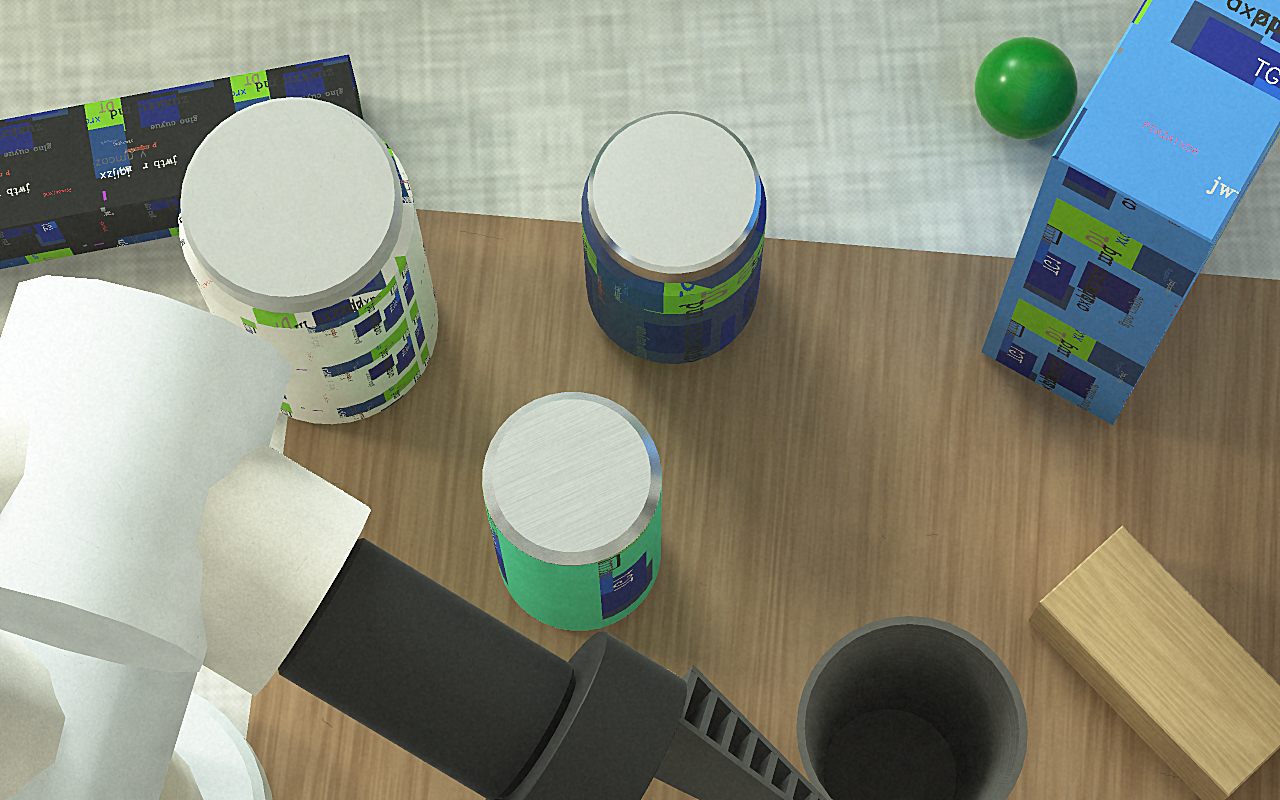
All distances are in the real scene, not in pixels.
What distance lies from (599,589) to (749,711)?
0.100m

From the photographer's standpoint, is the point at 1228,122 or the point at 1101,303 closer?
the point at 1228,122

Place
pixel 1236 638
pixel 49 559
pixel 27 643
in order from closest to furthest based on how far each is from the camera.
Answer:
pixel 49 559
pixel 27 643
pixel 1236 638

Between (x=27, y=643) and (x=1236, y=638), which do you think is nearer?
(x=27, y=643)

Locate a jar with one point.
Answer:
(673, 237)

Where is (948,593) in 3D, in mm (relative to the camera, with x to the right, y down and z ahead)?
(125, 78, 1166)

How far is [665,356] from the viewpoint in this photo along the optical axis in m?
1.179

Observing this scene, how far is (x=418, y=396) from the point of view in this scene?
1191mm

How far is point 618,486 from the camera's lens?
3.455 ft

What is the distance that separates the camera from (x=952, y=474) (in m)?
1.180

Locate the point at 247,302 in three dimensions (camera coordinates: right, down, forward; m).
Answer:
(-0.143, -0.036, 1.052)

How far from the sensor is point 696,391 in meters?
1.191

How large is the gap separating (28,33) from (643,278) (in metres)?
0.317

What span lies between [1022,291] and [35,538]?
44.7 cm

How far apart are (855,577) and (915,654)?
0.088 meters

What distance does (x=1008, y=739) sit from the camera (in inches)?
41.67

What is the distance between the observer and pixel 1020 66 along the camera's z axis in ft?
3.892

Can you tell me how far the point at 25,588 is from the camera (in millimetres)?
797
